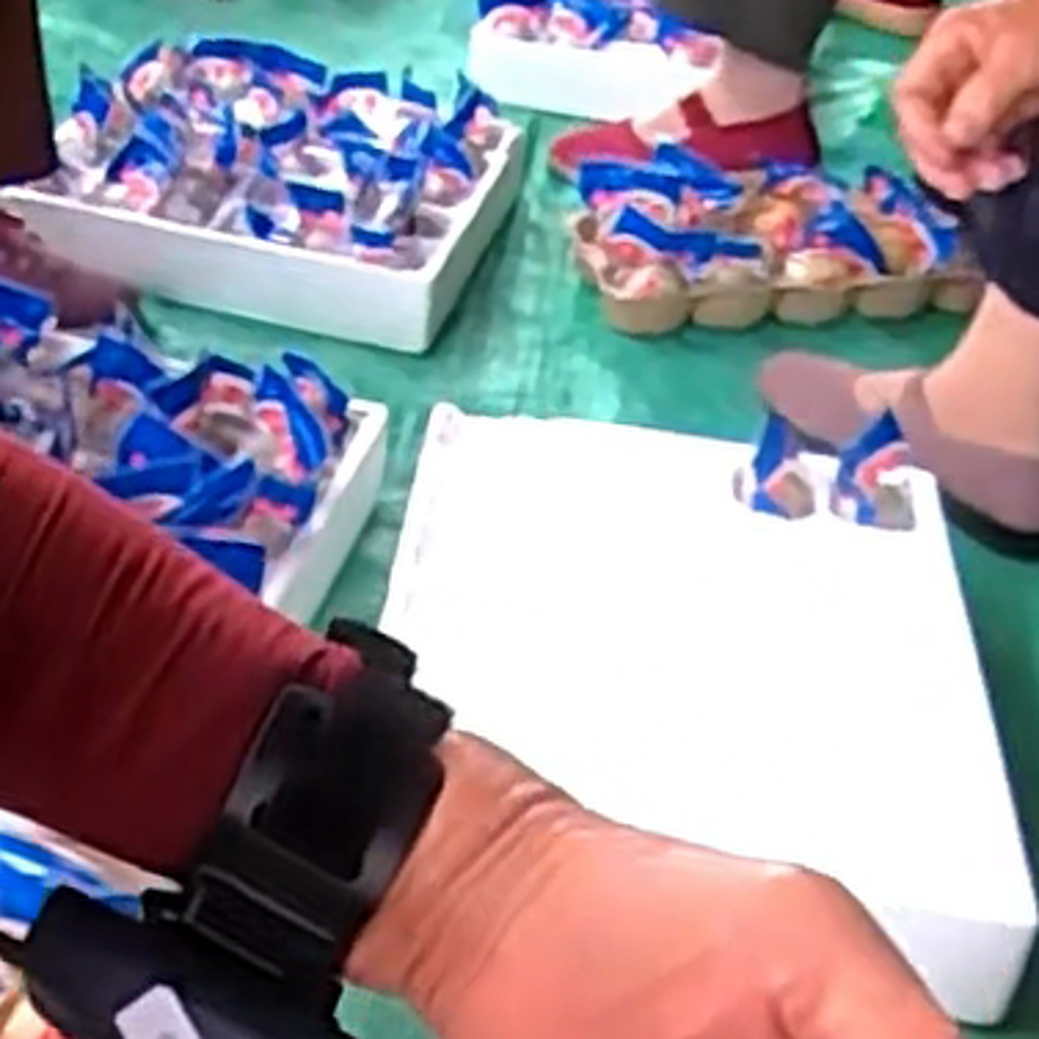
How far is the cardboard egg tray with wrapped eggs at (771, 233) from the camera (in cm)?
139.7
